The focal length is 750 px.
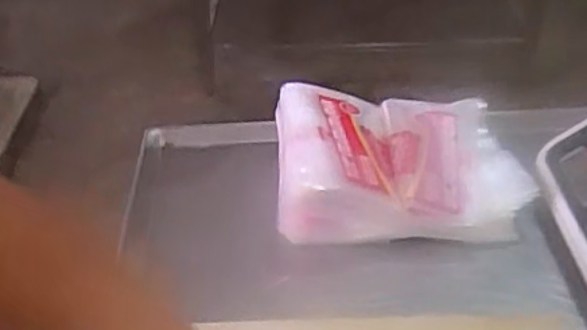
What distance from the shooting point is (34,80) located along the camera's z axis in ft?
8.102

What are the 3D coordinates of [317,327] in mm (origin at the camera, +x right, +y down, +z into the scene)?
(16, 111, 508)

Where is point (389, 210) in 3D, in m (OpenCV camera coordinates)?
(0.074, 0.035, 0.580)

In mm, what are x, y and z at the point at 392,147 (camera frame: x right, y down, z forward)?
(86, -15, 664)

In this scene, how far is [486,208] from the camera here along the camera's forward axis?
60.8 centimetres

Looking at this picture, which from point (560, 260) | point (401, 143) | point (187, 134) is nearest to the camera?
point (560, 260)

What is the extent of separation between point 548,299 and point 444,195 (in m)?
0.112

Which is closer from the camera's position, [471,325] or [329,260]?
[471,325]

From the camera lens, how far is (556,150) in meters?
0.658

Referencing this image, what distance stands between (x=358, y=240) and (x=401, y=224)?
1.54 inches

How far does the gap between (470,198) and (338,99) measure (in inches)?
5.96

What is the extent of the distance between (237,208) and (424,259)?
0.162m

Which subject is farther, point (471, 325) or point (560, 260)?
point (560, 260)

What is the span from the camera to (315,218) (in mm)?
596

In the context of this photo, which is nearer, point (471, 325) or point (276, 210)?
point (471, 325)

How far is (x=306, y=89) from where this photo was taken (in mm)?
682

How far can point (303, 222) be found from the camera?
0.604 metres

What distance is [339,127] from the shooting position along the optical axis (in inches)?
25.13

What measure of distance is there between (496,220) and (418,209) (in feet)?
0.219

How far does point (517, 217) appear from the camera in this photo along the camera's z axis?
60.1 cm

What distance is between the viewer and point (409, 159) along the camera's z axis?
0.643 meters

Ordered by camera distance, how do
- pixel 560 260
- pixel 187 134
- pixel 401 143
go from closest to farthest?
pixel 560 260
pixel 401 143
pixel 187 134

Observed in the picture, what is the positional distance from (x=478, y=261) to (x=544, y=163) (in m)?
0.120
